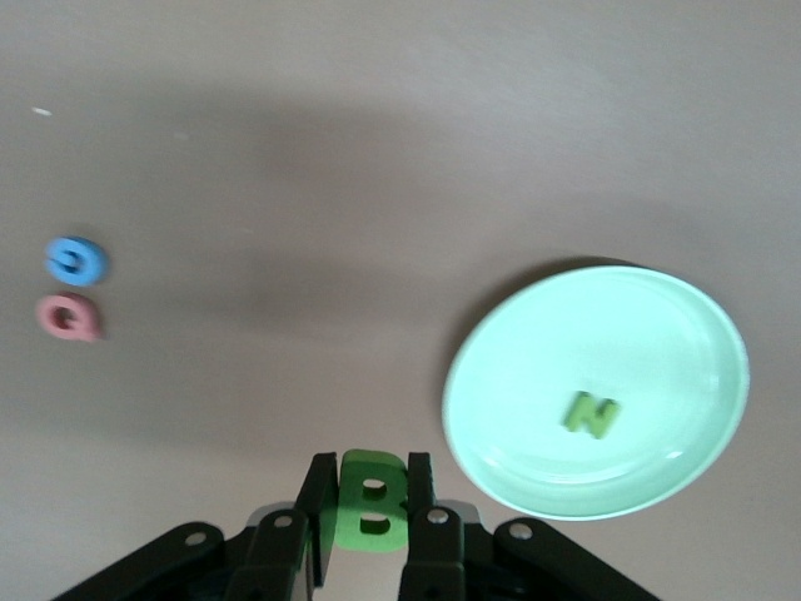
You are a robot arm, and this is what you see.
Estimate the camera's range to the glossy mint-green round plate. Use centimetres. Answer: 34.1 centimetres.
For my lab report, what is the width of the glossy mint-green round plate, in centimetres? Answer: 19.6 centimetres.
